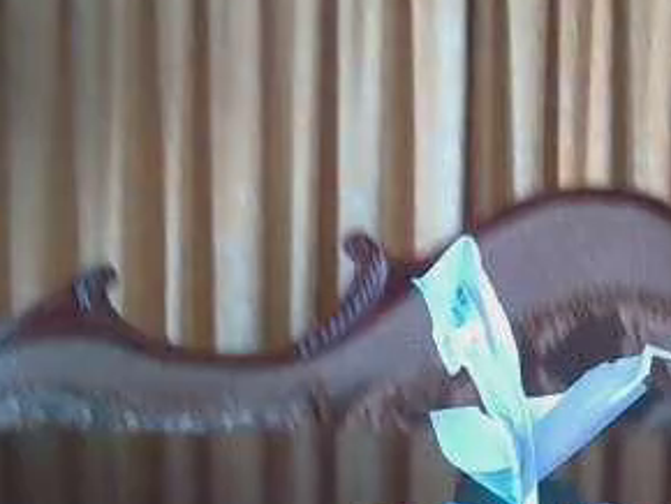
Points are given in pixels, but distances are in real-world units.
I'd like to know the distance between pixel 288,331 and pixel 285,3.
Answer:
89 centimetres.
From this vantage point, how far off is pixel 348,199?
Answer:
251 centimetres.
depth of pixel 89,206
Answer:
261 centimetres.
Estimate how far from the lens pixel 288,331 is.
Answer:
254 centimetres.
Could you estimate how far pixel 285,3 is from the camera?
Answer:
252 centimetres.
Could you estimate how far pixel 334,169 is from the camera?
Answer:
253 centimetres.
